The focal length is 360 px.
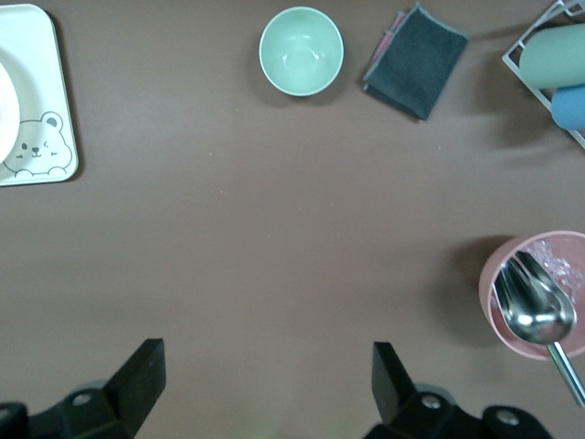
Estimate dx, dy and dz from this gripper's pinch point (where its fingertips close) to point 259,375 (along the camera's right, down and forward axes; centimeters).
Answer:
(-5.4, 21.9, 47.3)

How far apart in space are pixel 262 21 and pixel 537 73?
406 mm

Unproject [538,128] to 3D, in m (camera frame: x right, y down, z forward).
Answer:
(0.395, -0.150, 0.567)

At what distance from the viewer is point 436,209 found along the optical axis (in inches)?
23.19

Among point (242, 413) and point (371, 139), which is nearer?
point (371, 139)

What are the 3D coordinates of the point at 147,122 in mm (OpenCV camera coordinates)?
(-239, -161, 571)

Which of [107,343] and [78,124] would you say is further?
[107,343]

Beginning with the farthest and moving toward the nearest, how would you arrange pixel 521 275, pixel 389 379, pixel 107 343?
1. pixel 107 343
2. pixel 521 275
3. pixel 389 379

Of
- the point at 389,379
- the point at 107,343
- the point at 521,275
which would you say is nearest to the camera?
the point at 389,379

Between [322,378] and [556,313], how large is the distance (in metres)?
0.392

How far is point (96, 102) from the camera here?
56.7cm

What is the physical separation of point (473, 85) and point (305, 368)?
553 millimetres

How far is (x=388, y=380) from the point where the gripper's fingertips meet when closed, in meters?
0.062

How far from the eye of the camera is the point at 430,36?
0.539 metres

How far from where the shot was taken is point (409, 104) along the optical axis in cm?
55.2

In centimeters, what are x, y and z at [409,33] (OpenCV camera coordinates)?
(17.6, -28.7, 53.8)

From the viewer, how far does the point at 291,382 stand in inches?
25.13

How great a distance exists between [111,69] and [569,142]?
2.449 feet

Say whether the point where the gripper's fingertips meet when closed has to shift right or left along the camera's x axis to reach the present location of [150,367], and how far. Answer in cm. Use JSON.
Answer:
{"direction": "left", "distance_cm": 4.5}

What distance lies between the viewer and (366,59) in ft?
1.820

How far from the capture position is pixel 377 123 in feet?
1.865

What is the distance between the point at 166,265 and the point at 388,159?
0.413m

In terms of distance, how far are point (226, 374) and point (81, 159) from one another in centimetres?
44.7

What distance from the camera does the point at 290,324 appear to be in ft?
2.040

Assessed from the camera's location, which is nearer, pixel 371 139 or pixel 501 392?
pixel 371 139

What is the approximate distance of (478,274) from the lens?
0.605m

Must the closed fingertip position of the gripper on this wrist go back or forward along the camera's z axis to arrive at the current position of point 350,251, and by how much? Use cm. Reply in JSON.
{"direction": "forward", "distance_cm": 43.8}
